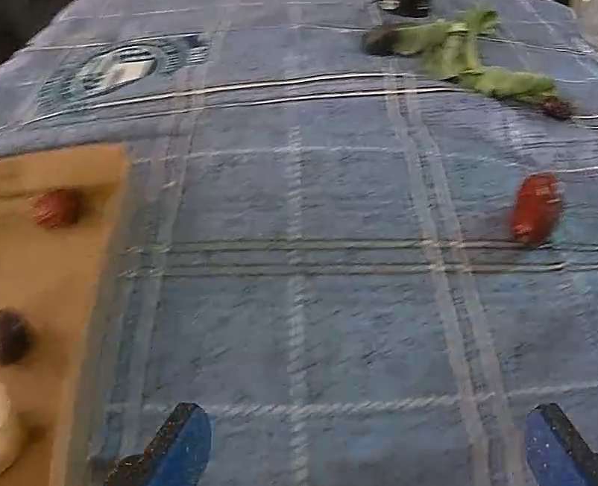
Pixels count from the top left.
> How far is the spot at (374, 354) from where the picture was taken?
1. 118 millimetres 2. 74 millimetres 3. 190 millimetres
3. 190 millimetres
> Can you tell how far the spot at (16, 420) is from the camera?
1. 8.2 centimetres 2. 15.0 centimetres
2. 15.0 centimetres
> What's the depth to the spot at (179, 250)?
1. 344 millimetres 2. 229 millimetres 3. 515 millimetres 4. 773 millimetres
2. 229 millimetres
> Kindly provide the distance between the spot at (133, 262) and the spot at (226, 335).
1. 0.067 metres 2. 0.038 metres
1. 0.067 metres
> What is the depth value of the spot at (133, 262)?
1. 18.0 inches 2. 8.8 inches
2. 8.8 inches
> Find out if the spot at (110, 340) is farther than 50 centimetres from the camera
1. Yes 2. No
2. No
